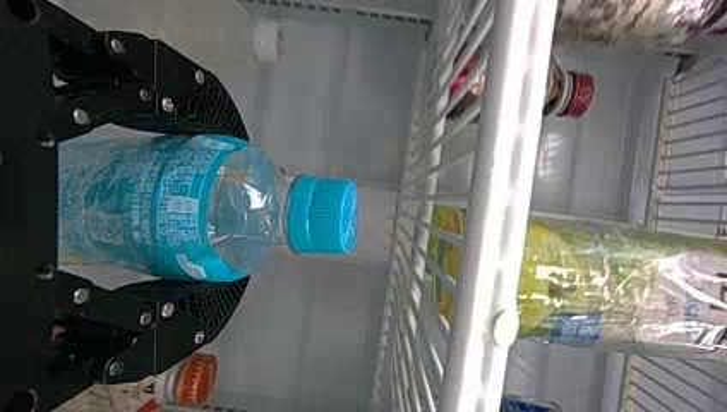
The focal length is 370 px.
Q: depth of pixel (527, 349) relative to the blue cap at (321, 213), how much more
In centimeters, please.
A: In this image, pixel (527, 349) is behind the blue cap at (321, 213) by roughly 31 cm.
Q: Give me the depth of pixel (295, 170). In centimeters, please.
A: Pixel (295, 170) has a depth from the camera of 45 cm.
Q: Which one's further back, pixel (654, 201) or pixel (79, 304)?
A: Of pixel (654, 201) and pixel (79, 304), the one with the larger depth is pixel (654, 201).
